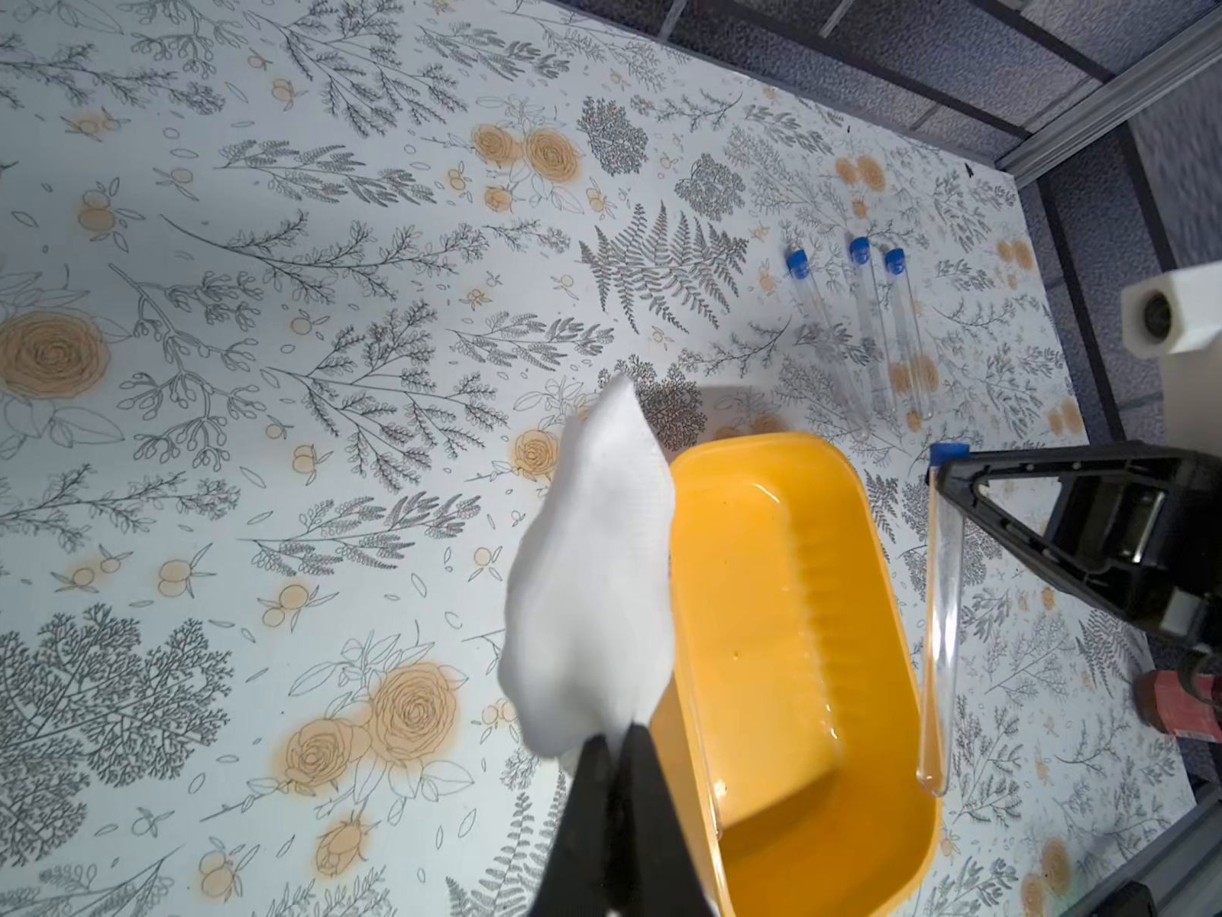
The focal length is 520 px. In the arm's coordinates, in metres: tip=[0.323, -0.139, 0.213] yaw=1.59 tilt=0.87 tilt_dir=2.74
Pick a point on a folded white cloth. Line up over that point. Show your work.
Folded white cloth: pixel (586, 588)
Where the gripper would land: (445, 670)
Error right in the image ≈ -0.006 m, ignoring height (the point only appears right of the landing spot because of the viewpoint)
Error up in the image ≈ 0.026 m
Image right, in the arm's axes = (cos(yaw), sin(yaw)) = (cos(1.59), sin(1.59)) = (-0.019, 1.000)
Image up, in the arm's axes = (-sin(yaw), cos(yaw)) = (-1.000, -0.019)
Move = error right × image right + error up × image up = -0.006 × (-0.019, 1.000) + 0.026 × (-1.000, -0.019) = (-0.026, -0.006) m
Target = tip + move = (0.323, -0.139) + (-0.026, -0.006) = (0.297, -0.145) m
Distance to move = √((-0.026)² + (-0.006)²) = 0.027 m
Already lined up (within 0.02 m)? 0.027 ≥ 0.02, so no
